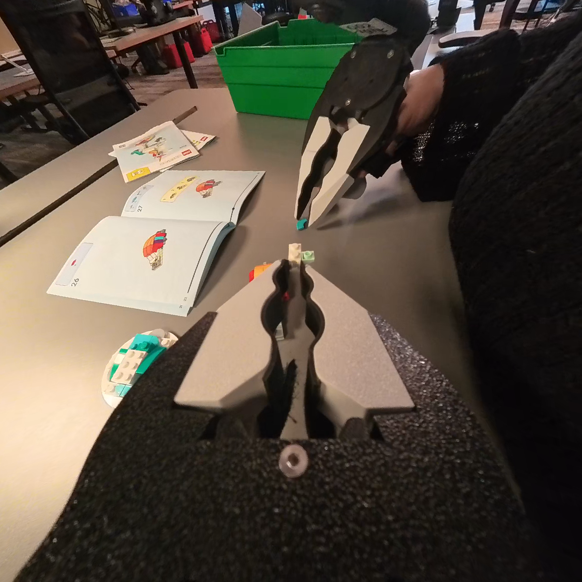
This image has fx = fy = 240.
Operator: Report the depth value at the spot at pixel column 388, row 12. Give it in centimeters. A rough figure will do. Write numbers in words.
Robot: Eighteen centimetres.
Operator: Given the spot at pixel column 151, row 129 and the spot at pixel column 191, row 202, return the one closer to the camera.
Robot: The spot at pixel column 191, row 202.
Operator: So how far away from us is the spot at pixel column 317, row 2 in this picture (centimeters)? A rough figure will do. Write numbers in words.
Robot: Sixteen centimetres.
